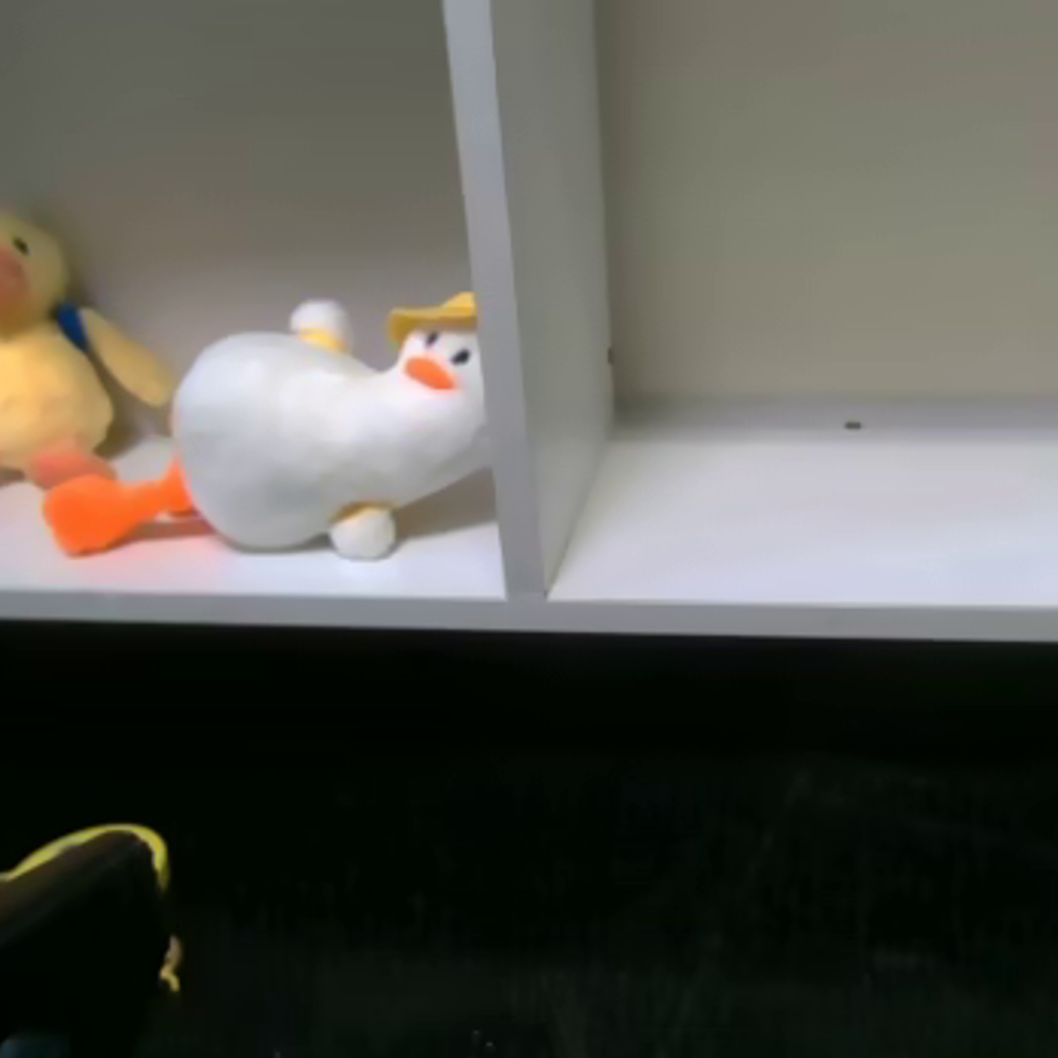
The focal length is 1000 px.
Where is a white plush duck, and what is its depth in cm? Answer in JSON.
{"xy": [320, 439], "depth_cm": 33.2}
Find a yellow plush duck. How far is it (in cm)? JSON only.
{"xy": [22, 396], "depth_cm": 41.6}
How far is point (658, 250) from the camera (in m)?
0.46
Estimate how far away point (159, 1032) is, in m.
0.29
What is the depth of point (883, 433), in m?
0.45
